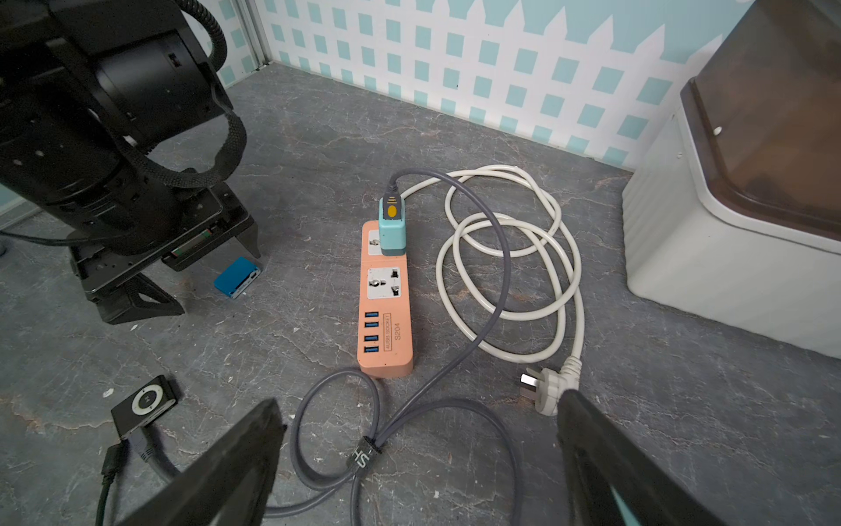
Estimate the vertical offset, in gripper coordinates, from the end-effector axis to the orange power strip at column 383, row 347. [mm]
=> Shift 98 mm down.
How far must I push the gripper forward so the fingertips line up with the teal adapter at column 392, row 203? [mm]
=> 195 mm ahead.
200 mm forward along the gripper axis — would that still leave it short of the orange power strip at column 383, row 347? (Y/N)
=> N.
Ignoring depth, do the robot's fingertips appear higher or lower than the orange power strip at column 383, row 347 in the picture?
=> In the picture, the robot's fingertips appear lower than the orange power strip at column 383, row 347.
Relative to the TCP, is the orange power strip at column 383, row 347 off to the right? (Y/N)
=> N.
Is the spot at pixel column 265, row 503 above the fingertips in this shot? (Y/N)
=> N.
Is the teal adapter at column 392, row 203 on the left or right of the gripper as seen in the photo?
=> Looks like left.
